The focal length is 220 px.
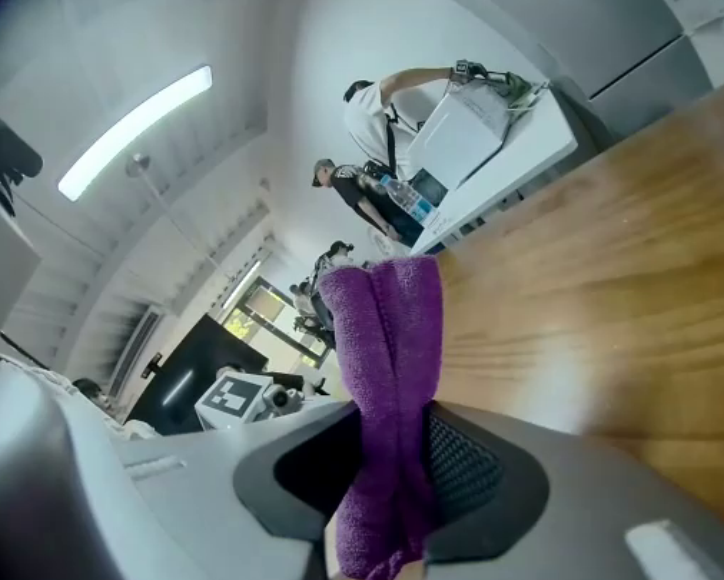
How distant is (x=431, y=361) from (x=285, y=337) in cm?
487.5

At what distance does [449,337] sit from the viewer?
28.4 centimetres

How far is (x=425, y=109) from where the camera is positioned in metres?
1.259

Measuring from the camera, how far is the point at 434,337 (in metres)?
0.100

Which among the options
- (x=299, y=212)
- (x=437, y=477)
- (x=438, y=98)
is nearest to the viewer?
(x=437, y=477)

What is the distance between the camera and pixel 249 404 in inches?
8.04

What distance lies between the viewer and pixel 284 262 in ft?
15.453

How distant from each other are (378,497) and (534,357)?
0.535 ft

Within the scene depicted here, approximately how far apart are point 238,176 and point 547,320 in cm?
358.8

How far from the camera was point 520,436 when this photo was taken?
0.177 feet

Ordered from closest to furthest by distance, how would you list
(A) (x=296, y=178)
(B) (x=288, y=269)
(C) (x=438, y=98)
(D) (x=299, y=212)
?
(C) (x=438, y=98)
(A) (x=296, y=178)
(D) (x=299, y=212)
(B) (x=288, y=269)

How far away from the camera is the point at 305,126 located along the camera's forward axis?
2.015 metres

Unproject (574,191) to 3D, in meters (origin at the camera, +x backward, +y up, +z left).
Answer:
(-0.199, 0.143, -0.286)

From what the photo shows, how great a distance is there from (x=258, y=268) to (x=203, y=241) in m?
1.692

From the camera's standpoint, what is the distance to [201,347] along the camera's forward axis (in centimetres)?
164.0

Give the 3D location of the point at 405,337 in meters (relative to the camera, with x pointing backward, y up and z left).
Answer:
(-0.101, -0.023, -0.021)

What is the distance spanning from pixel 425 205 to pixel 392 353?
22.86 inches

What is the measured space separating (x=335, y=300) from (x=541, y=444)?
10.4 cm

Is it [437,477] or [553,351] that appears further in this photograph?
[553,351]

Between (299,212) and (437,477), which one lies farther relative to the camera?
(299,212)

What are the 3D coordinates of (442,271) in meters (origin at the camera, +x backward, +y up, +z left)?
(-0.465, 0.043, -0.181)

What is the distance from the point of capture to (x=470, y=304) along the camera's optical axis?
0.289 meters
